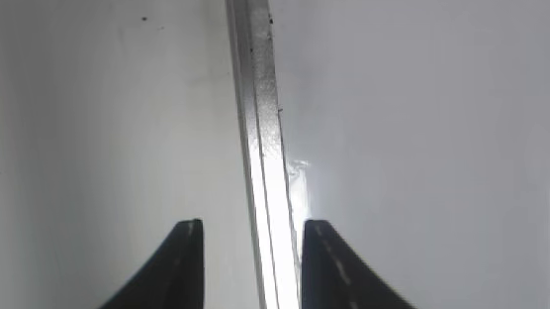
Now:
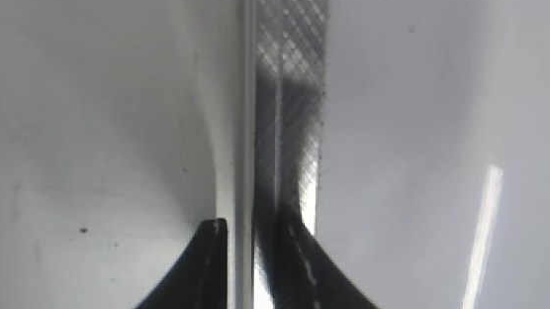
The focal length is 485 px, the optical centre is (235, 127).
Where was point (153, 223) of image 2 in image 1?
[180, 6]
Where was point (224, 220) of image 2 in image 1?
on the gripper
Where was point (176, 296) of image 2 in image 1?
on the gripper
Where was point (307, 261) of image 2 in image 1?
on the gripper
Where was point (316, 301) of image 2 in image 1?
on the gripper
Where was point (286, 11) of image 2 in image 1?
out of view
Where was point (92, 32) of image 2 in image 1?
out of view
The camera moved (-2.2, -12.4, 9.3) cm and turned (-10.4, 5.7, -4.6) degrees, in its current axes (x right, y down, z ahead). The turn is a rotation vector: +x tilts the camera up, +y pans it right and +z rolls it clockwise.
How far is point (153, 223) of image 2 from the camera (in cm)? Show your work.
In image 1: (180, 6)
Lens distortion: small
With the camera's turn undone = (180, 6) rotated by (10.4, -5.7, 4.6) degrees = (139, -102)
Parallax in y = -102 - 223 = -325 px
Pixels from centre = -102 - 127 = -229 px
Depth = (focal length * move down - pixels from centre * move ahead) / parallax = (485 * (-12.4) - (-229) * 9.3) / (-325) = (-6014 - (-2129.7)) / (-325) = -3884.3 / (-325) = 12.0 cm
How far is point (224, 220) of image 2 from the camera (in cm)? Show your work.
In image 1: it moves with the camera, so can't triangulate
Depth ~ 11.6 cm
